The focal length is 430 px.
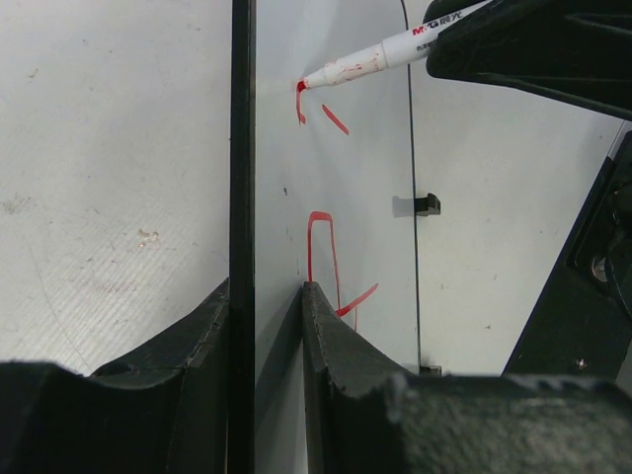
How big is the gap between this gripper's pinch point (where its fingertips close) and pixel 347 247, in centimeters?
6.2

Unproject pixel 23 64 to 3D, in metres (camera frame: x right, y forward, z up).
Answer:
(-0.224, 0.310, 0.132)

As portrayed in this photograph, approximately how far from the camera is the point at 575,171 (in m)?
0.496

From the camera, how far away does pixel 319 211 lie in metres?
0.168

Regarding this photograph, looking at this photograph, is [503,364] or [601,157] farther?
[601,157]

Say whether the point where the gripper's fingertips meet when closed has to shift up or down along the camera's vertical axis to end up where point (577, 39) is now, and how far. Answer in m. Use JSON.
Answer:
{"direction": "up", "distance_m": 0.074}

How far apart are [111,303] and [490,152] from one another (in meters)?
0.391

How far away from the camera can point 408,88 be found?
41.9cm

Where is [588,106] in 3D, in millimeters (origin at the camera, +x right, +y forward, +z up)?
(87, 142, 42)

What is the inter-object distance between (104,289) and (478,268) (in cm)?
34.6

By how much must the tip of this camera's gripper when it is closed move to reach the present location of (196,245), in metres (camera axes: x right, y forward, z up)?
(-0.082, 0.193, 0.012)

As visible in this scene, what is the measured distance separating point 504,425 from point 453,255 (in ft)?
1.357

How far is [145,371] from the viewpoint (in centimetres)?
7.0

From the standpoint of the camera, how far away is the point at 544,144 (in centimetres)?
48.4

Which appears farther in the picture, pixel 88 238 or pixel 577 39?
pixel 88 238

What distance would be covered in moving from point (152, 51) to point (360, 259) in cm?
25.9

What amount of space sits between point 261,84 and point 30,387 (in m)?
0.112

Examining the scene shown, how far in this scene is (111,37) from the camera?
33.5 centimetres

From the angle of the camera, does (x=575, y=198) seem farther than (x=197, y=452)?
Yes

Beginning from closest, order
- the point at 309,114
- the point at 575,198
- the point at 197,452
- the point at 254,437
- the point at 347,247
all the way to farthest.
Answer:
the point at 197,452, the point at 254,437, the point at 309,114, the point at 347,247, the point at 575,198

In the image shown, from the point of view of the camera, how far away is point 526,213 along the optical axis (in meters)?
0.466

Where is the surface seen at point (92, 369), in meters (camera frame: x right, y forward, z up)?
(-0.167, 0.305, -0.099)

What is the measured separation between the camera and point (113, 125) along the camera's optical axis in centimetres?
32.8

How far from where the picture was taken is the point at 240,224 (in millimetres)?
115

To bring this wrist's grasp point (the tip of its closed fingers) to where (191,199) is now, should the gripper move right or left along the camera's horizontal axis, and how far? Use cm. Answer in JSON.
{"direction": "left", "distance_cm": 8.7}

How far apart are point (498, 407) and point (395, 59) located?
0.132m

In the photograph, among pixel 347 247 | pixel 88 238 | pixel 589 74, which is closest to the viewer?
pixel 589 74
